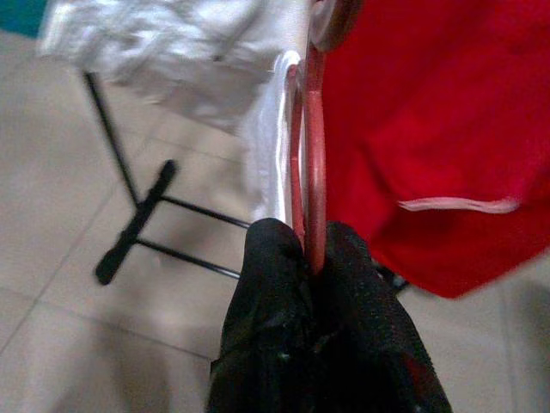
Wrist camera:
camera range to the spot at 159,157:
885 millimeters.
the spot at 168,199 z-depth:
828 millimeters.
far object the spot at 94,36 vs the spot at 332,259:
The spot at 94,36.
